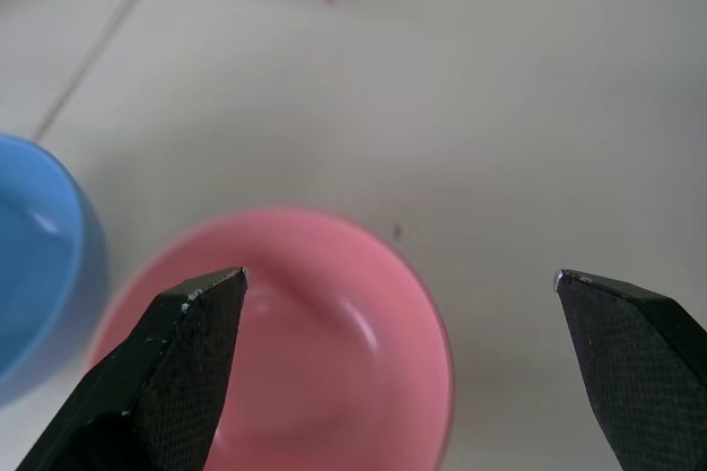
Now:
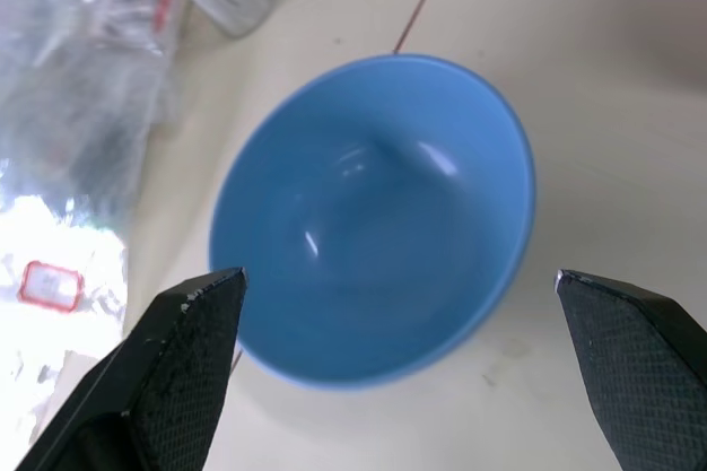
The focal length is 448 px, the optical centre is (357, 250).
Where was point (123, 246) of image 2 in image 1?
out of view
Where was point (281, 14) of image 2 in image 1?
out of view
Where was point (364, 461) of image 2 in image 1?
out of view
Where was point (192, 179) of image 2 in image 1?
out of view
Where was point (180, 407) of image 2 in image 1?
on the gripper
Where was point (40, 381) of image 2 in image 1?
out of view
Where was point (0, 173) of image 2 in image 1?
out of view
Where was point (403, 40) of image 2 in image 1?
[61, 115]
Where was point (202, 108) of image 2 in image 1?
out of view
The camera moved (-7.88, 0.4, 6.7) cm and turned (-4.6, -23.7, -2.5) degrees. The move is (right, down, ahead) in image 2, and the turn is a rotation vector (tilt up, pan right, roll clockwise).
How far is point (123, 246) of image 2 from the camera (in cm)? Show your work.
Same point in image 1: out of view, so can't triangulate
Depth by eye ~ 25.5 cm
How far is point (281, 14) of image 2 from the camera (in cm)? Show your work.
Same point in image 1: out of view, so can't triangulate
Depth by eye ~ 29.1 cm
